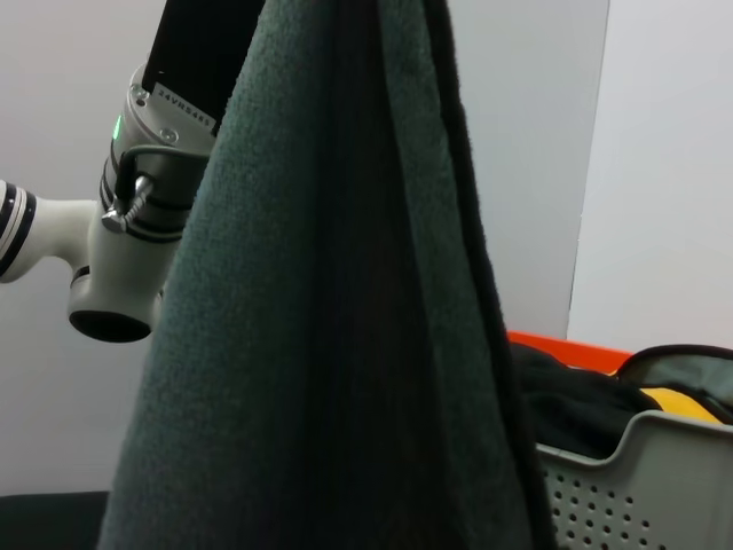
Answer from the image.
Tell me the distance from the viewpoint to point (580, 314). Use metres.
0.793m
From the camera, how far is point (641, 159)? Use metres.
0.721m
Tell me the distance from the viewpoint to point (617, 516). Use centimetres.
39.3cm
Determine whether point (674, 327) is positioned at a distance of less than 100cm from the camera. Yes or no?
yes
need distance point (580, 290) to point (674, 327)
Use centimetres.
14.0cm
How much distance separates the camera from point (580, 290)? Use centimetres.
79.5cm
